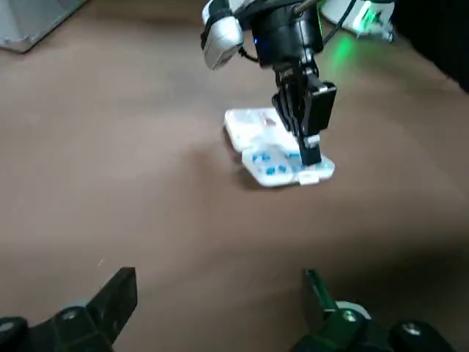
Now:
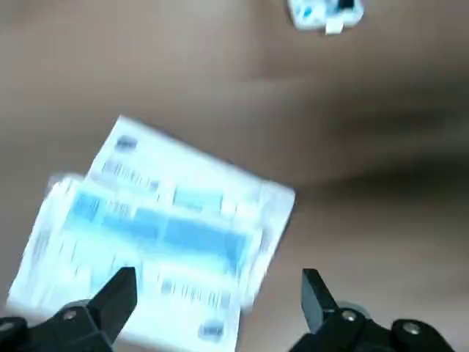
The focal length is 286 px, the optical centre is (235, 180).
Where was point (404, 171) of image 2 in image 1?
out of view
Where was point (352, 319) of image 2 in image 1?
on the gripper
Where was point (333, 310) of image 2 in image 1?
on the gripper
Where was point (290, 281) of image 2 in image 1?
out of view
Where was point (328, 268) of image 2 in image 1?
out of view
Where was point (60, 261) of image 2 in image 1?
out of view
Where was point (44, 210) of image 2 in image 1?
out of view
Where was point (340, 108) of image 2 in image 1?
hidden
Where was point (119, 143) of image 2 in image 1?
out of view
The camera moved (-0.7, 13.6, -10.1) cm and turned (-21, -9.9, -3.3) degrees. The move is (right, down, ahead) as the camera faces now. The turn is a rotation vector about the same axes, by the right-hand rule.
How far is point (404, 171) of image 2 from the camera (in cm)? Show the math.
Same point in image 1: out of view, so can't triangulate
Estimated depth ≈ 38.7 cm
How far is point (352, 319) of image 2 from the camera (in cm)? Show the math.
Same point in image 1: it moves with the camera, so can't triangulate
Estimated depth ≈ 9.3 cm
